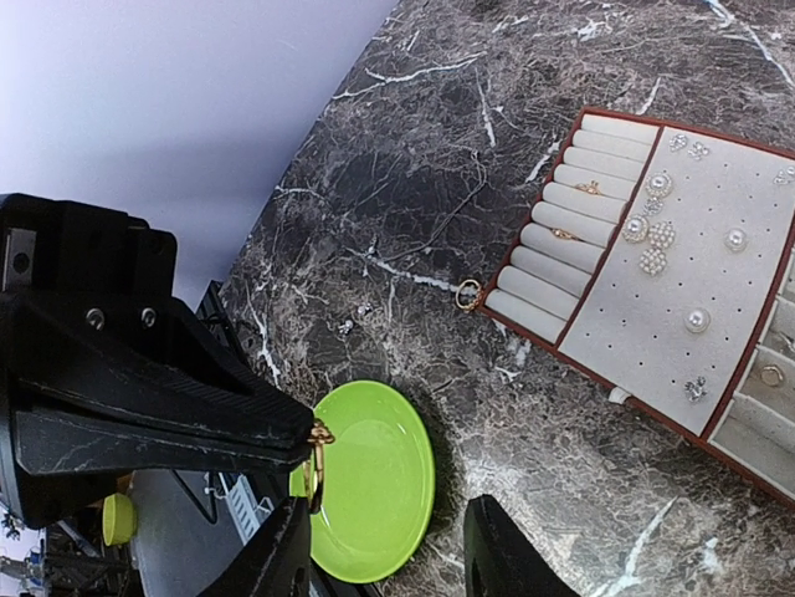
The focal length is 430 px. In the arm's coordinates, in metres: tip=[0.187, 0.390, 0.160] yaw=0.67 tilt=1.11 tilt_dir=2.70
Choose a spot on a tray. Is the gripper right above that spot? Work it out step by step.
Tray: pixel (733, 300)
Going straight down, the gripper lands at: (582, 496)
Error right in the picture ≈ 0.100 m
Error up in the picture ≈ 0.071 m
Picture right, in the arm's axes = (cos(yaw), sin(yaw)) = (cos(0.67), sin(0.67)) = (0.784, 0.621)
Picture up, in the arm's axes = (-sin(yaw), cos(yaw)) = (-0.621, 0.784)
Move = error right × picture right + error up × picture up = 0.100 × (0.784, 0.621) + 0.071 × (-0.621, 0.784) = (0.034, 0.118) m
New position = tip + move = (0.187, 0.390) + (0.034, 0.118) = (0.221, 0.508) m
Length of the move = √(0.034² + 0.118²) = 0.123 m
Lined up (within 0.02 m)? 0.123 ≥ 0.02, so no
